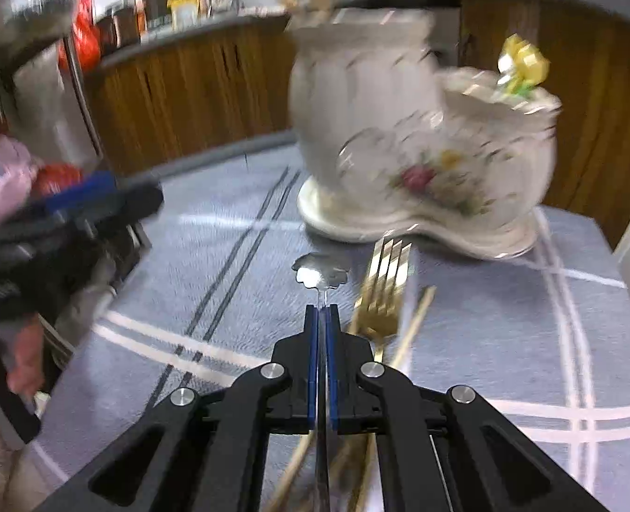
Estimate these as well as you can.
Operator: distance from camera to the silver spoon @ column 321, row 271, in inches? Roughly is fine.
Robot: It's about 6 inches away.
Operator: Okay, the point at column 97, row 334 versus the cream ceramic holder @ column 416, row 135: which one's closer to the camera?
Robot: That's the cream ceramic holder @ column 416, row 135.
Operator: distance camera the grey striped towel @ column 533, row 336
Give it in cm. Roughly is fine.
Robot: It's roughly 14 centimeters from the lens.
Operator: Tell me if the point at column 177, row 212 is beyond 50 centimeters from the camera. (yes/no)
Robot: No.
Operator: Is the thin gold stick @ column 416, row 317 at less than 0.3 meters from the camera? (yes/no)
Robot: Yes.
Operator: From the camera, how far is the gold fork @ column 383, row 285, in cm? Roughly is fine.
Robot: 18 centimeters, roughly.
